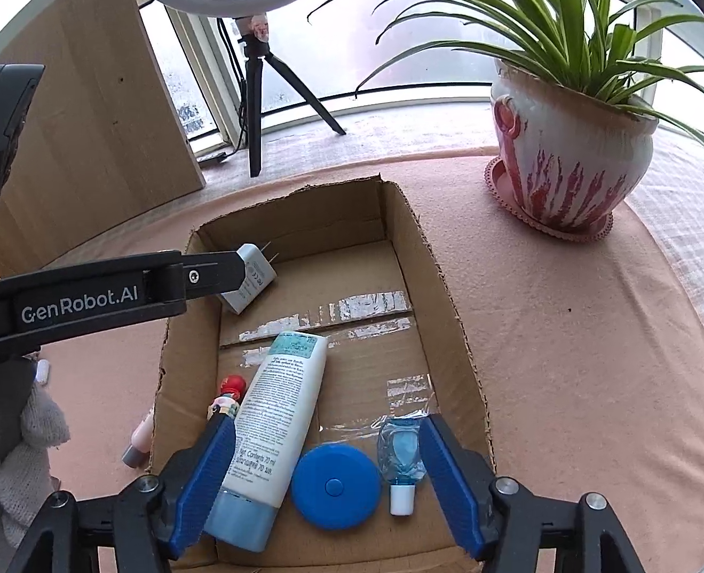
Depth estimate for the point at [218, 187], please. 417 mm
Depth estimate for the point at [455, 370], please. 165 mm
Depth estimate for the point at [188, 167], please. 399 mm
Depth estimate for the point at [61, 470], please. 187 mm
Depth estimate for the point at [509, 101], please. 210 mm
